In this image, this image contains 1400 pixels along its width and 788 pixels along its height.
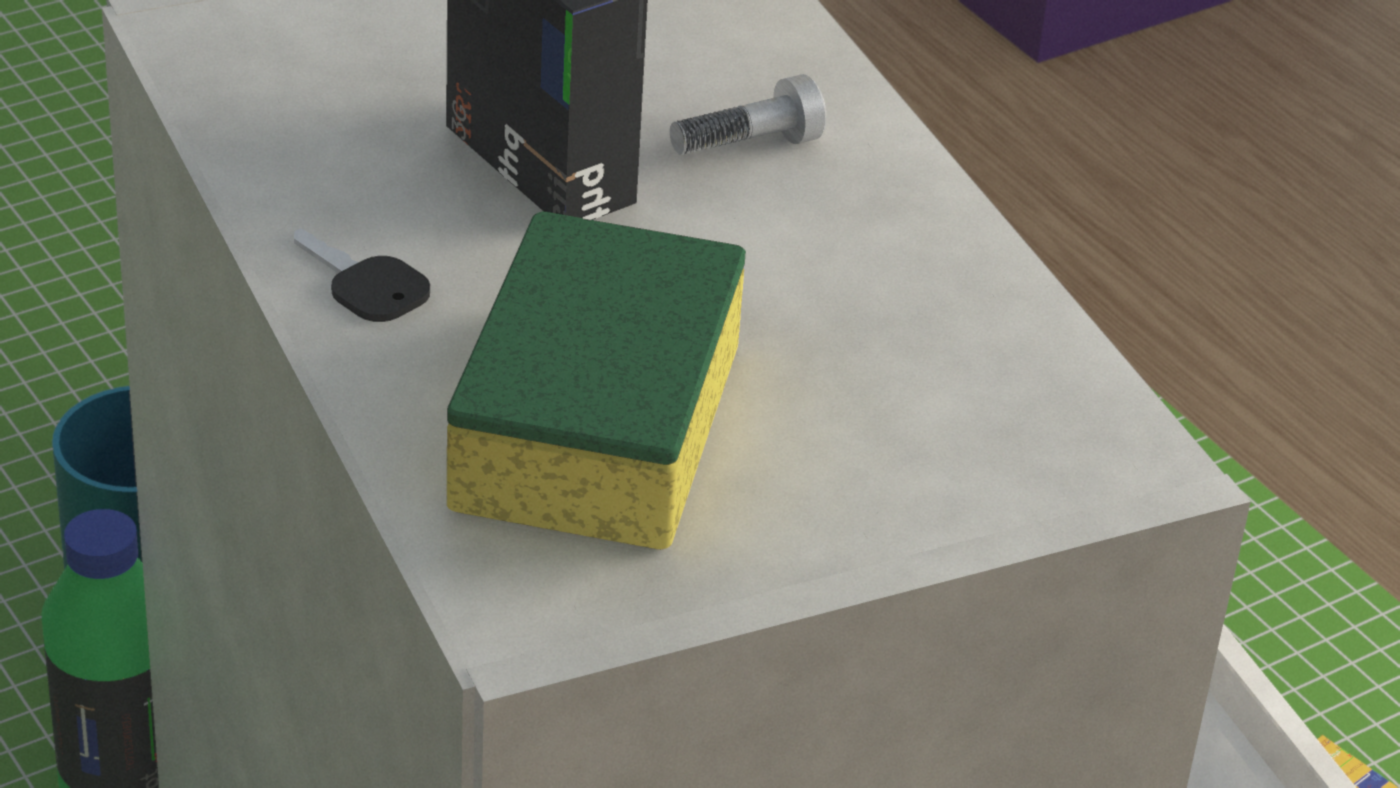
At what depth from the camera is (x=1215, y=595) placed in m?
0.941

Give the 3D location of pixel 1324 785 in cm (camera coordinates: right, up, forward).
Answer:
(25.2, -15.8, 124.3)

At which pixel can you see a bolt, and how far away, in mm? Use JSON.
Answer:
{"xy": [757, 119], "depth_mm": 1040}

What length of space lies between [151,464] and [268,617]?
16.5cm

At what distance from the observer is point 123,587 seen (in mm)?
1305

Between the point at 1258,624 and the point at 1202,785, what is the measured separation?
21.5cm

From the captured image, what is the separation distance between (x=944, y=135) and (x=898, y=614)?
2.297m

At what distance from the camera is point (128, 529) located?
1.304 meters

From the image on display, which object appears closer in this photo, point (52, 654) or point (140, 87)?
point (140, 87)

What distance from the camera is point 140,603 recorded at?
1.312 metres

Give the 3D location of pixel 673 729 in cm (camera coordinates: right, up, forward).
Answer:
(-0.8, -9.5, 87.5)

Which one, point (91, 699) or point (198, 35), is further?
point (91, 699)

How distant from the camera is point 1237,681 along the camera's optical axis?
129.0 cm

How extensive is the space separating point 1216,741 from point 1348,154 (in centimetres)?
195.7

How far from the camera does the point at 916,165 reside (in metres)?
1.051

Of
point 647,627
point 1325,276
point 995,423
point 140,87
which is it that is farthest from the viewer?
point 1325,276

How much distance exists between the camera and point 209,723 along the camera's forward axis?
3.943 ft

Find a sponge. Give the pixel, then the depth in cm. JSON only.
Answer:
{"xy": [595, 380], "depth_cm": 88.6}

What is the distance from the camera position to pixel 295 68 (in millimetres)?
1075
